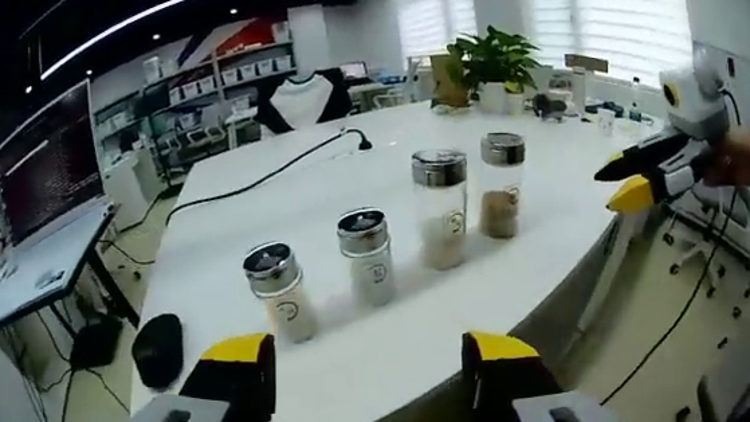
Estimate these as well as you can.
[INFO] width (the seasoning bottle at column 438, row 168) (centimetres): 4.2
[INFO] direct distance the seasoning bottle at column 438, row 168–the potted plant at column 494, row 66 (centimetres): 94.6
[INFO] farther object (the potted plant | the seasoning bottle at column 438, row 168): potted plant
